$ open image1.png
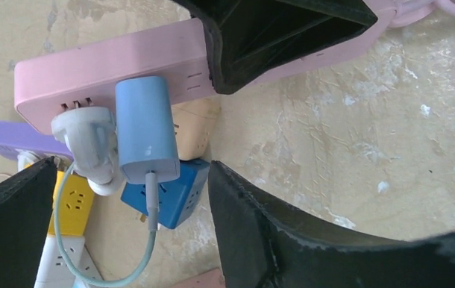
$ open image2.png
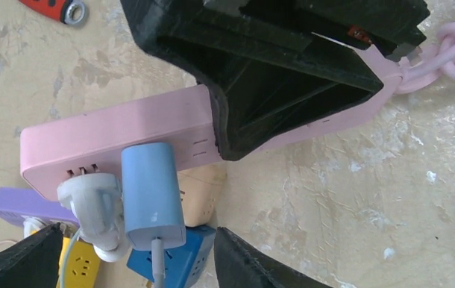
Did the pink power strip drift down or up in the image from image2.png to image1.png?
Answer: Up
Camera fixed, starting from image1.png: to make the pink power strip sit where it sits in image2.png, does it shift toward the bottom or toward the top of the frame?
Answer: Toward the bottom
